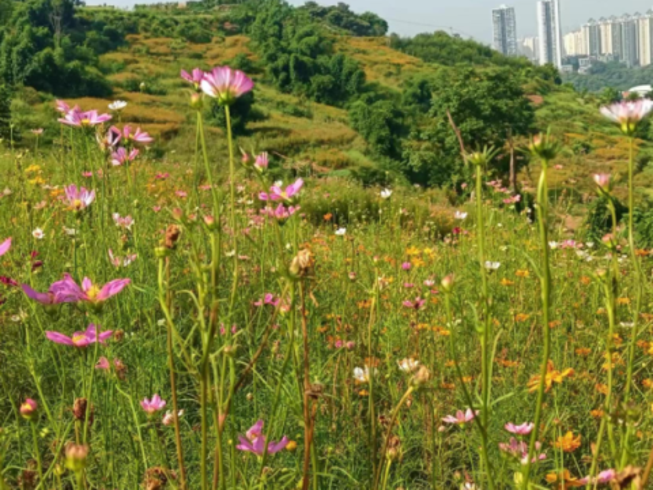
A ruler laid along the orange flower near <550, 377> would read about 2 inches.
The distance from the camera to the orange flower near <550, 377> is 43 inches.
